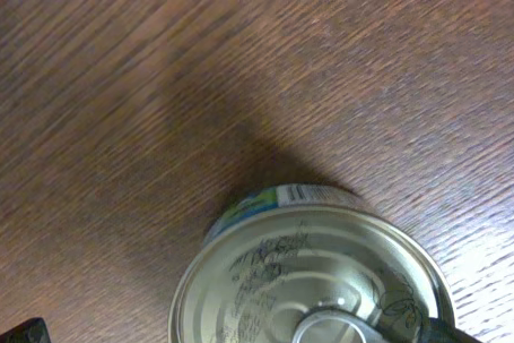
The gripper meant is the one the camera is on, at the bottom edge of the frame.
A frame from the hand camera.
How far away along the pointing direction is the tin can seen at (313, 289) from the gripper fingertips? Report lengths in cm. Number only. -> 0.6
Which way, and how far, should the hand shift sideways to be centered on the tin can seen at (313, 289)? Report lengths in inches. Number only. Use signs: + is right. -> +0.8
